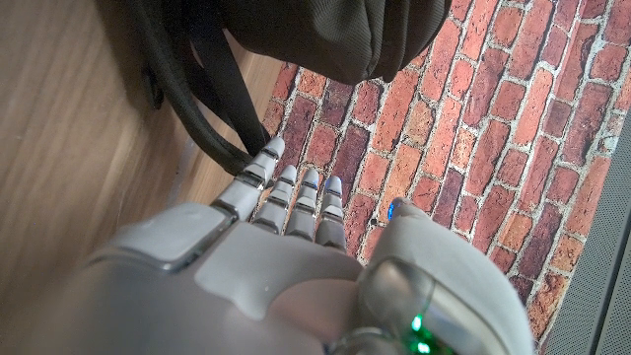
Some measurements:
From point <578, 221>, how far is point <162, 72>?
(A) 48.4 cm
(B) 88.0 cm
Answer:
(B)
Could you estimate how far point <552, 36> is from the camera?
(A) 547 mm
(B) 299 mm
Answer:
(A)
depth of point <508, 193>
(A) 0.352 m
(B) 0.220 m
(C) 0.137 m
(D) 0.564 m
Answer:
(D)
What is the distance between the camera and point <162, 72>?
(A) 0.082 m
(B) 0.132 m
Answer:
(B)
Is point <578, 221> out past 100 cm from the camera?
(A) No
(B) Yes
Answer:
(A)
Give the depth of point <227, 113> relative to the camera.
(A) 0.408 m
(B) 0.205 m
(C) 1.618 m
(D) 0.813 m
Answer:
(B)
